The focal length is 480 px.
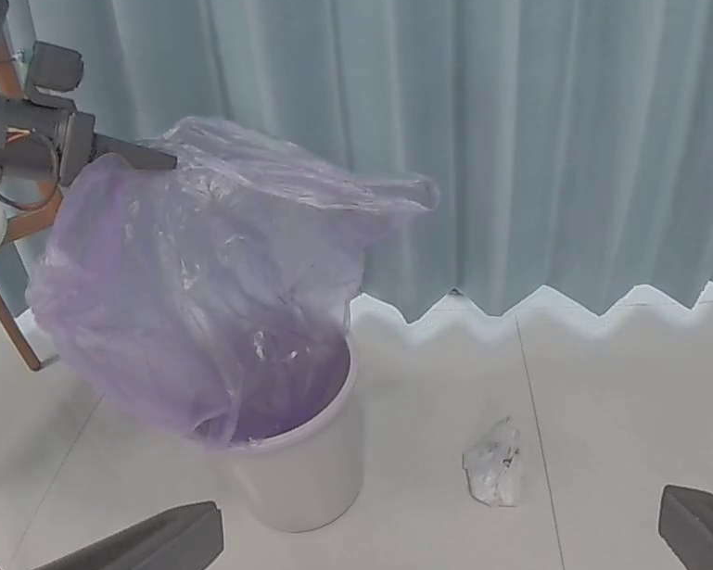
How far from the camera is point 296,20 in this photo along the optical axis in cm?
67.1

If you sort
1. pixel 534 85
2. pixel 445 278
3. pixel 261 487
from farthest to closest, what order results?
pixel 445 278
pixel 534 85
pixel 261 487

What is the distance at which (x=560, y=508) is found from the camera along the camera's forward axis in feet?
1.873

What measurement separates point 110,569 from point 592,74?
805 millimetres

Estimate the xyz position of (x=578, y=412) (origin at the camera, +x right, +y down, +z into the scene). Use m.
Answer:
(0.346, 0.207, 0.693)

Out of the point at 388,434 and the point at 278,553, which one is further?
the point at 388,434

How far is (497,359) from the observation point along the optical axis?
0.822 meters

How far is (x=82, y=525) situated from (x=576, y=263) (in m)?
0.939

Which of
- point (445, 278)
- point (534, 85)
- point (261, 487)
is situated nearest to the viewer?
point (261, 487)

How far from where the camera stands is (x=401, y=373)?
0.831 metres

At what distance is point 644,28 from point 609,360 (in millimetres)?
556

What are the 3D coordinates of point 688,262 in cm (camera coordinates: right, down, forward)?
(63.0, -4.1, 77.5)

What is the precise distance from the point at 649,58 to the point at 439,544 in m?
0.732

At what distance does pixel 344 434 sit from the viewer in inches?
21.11

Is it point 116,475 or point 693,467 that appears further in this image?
point 116,475

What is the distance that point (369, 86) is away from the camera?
701 mm

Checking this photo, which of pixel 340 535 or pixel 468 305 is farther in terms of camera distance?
pixel 468 305

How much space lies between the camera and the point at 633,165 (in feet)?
2.160

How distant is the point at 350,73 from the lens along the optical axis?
2.357 ft

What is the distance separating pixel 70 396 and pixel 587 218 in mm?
1036

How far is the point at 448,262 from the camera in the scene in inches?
35.43

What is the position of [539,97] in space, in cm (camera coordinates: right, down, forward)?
(27.8, -29.5, 67.9)

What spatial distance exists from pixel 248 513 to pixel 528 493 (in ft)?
1.287
